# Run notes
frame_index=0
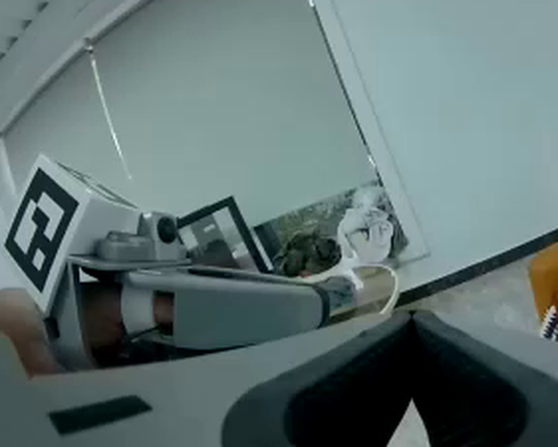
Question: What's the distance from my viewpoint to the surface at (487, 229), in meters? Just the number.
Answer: 1.45

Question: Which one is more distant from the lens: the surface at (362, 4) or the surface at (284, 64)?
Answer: surface at (284, 64)

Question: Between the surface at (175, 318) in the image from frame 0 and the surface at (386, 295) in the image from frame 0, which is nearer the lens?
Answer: surface at (175, 318) in the image from frame 0

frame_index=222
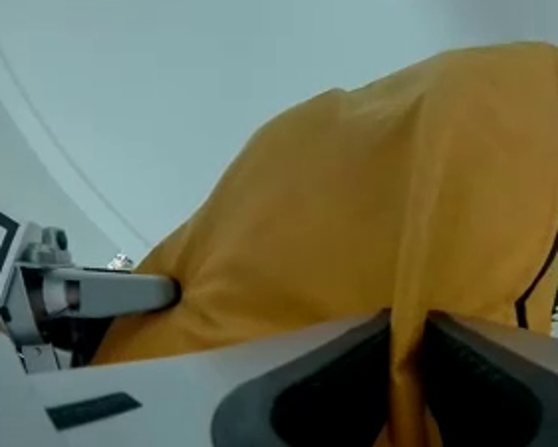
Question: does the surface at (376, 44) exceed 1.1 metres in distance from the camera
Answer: No

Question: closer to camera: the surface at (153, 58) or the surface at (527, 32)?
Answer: surface at (527, 32)

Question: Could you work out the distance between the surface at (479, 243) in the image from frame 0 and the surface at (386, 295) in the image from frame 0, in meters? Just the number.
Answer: 0.65

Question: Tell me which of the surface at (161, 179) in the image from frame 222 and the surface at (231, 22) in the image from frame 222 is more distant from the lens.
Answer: surface at (161, 179) in the image from frame 222

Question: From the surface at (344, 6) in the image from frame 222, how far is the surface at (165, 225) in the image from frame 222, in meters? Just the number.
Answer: 1.10

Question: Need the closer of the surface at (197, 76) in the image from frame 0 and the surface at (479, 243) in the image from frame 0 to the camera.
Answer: surface at (479, 243) in the image from frame 0

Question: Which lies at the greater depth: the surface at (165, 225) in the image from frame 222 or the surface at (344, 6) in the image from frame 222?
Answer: surface at (165, 225) in the image from frame 222

